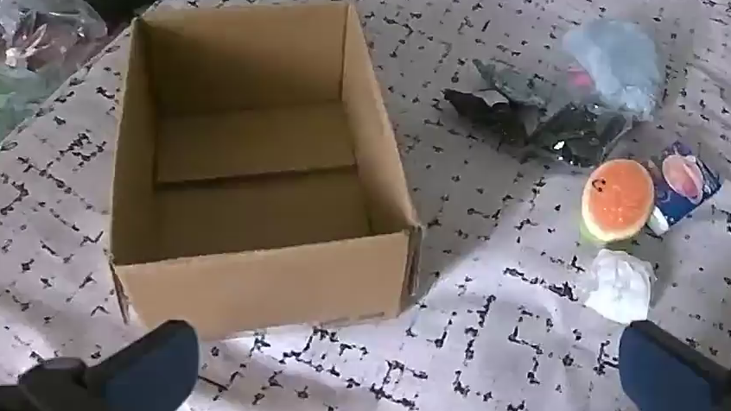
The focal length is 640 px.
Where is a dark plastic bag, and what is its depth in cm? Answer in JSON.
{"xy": [532, 111], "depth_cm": 51.7}
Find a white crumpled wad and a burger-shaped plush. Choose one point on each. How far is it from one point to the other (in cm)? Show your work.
White crumpled wad: at (619, 284), depth: about 38.5 cm
Burger-shaped plush: at (617, 199), depth: about 41.9 cm
Offset in the image plane: about 5.3 cm
Depth offset = 41.9 - 38.5 = 3.4 cm
Total distance = sqrt(offset in the image plane^2 + depth offset^2) = sqrt(5.3^2 + 3.4^2) = 6.3 cm
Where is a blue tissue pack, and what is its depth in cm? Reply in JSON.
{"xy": [686, 185], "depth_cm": 45.3}
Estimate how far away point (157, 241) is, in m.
0.395
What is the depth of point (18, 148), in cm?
41.4
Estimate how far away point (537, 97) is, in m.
0.511
